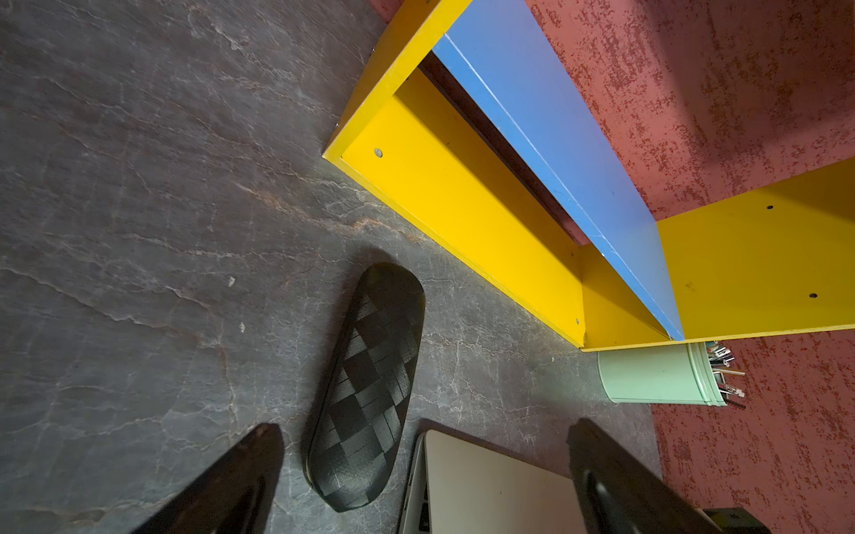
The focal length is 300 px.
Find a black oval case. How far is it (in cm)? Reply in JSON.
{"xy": [370, 392], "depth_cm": 20.0}
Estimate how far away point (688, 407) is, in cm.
70.3
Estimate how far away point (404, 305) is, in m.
0.240
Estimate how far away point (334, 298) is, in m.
0.241
